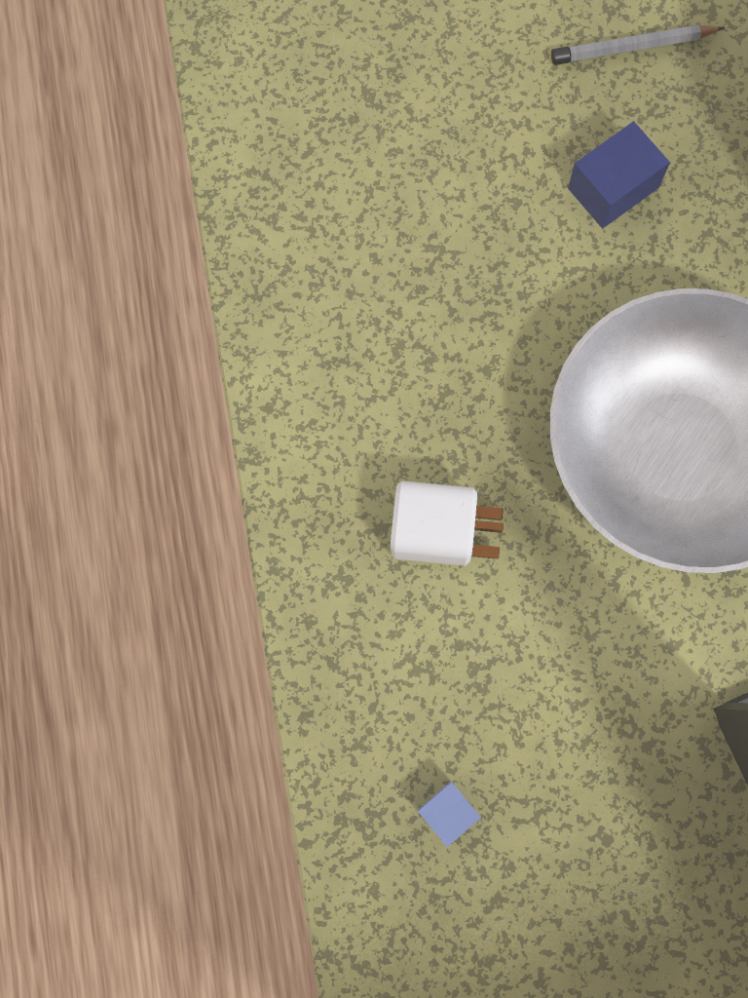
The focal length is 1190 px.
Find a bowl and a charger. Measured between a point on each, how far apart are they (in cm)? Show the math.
Bowl: at (660, 429), depth ≈ 67.8 cm
Charger: at (440, 523), depth ≈ 63.3 cm
Gap across the image ≈ 13.9 cm
Depth gap = 67.8 − 63.3 = 4.5 cm
Total distance = √(gap across the image² + depth gap²) = √(13.9² + 4.5²) = 14.6 cm
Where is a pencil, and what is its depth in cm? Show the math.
Pixel: (631, 43)
Opposite edges: (551, 57), (724, 28)
Apparent size = √((724 − 551)² + (57 − 28)²) = 175 px
Real size ≈ 10.8 cm
Distance = focal length × real size / apparent size = 1190 × 10.8 / 175 = 73.4 cm
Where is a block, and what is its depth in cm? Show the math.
Pixel: (617, 174)
Opposite edges: (579, 202), (656, 147)
Apparent size = √((656 − 579)² + (202 − 147)²) = 95 px
Real size ≈ 5.3 cm
Distance = focal length × real size / apparent size = 1190 × 5.3 / 95 = 66.4 cm
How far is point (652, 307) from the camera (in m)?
0.66
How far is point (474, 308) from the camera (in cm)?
70.1
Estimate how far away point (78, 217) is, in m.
1.65
